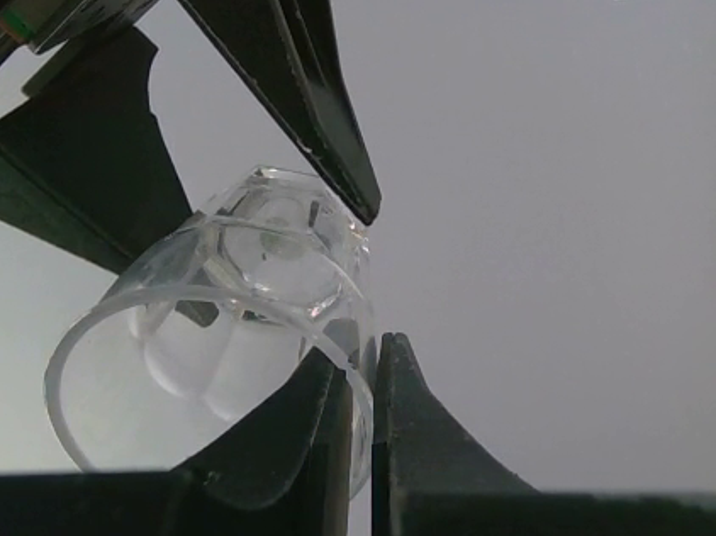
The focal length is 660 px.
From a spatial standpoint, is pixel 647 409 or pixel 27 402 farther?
pixel 27 402

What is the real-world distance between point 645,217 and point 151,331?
558mm

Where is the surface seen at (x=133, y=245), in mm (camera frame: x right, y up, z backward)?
(-61, 6, -186)

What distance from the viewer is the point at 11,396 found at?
2.537ft

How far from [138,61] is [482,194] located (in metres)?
0.446

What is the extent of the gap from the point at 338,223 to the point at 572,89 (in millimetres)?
480

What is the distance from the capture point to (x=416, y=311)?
68.7 cm

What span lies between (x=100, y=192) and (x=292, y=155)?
0.459 meters

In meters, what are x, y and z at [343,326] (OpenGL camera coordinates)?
(-0.003, -0.011, -0.126)

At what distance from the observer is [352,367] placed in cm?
11.7

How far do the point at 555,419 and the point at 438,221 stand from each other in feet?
0.841

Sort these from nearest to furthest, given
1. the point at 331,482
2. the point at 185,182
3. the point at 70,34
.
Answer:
the point at 331,482, the point at 70,34, the point at 185,182

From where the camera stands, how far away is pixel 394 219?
65.1 cm

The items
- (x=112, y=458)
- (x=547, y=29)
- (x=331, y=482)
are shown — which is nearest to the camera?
(x=331, y=482)

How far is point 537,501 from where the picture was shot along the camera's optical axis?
3.3 cm

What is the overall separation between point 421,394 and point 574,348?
0.611 m

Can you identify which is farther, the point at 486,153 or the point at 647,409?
the point at 647,409

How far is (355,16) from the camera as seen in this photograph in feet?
1.919

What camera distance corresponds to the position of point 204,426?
16.0cm

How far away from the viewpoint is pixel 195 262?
0.429ft

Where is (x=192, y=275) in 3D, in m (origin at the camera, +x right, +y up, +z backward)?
(-0.031, -0.001, -0.126)

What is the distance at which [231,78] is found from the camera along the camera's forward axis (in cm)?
61.6
